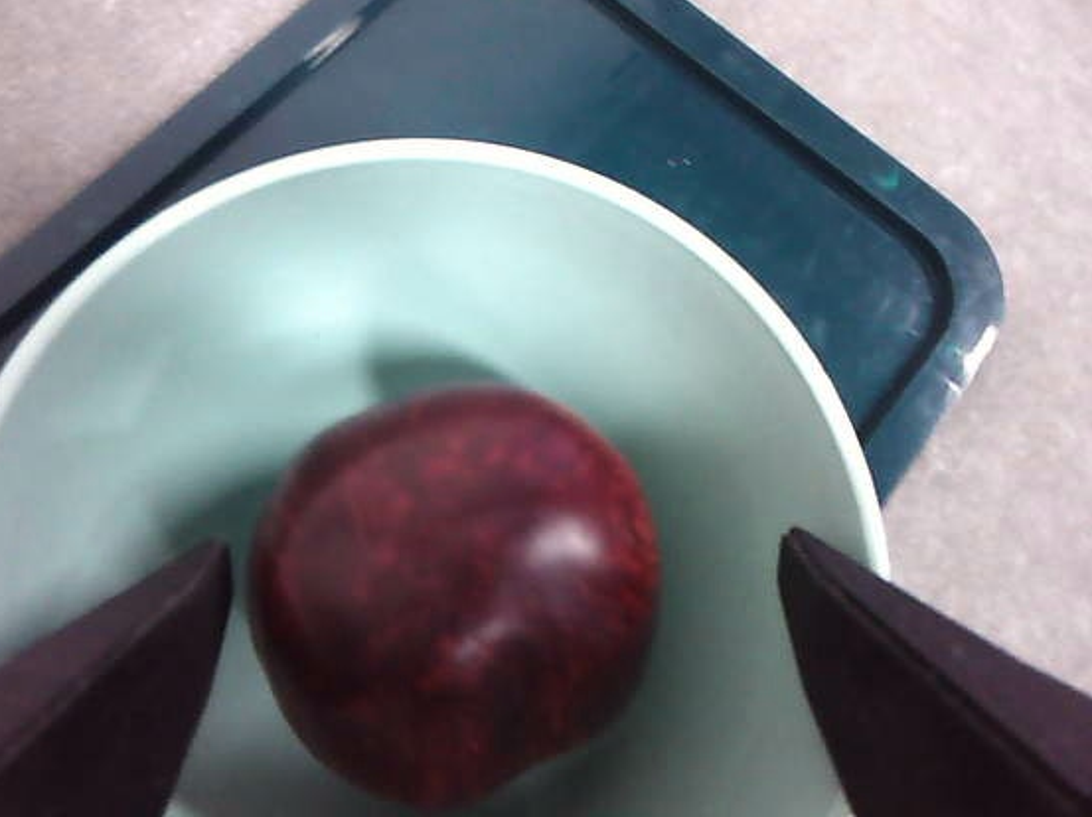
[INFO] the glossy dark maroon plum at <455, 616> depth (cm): 10.8
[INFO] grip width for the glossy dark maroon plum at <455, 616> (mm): 55
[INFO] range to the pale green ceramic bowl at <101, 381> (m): 0.126
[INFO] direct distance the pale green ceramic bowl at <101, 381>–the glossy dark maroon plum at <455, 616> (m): 0.061
